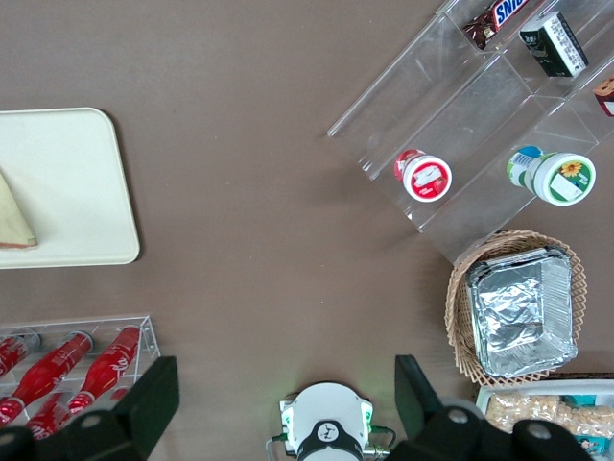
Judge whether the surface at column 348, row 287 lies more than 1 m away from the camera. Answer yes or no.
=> no
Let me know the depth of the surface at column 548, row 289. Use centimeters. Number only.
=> 59.6
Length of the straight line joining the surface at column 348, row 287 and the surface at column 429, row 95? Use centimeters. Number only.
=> 34.0
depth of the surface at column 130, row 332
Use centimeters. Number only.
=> 67.5
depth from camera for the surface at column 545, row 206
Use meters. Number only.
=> 0.640
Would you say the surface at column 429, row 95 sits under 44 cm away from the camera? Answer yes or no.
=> no
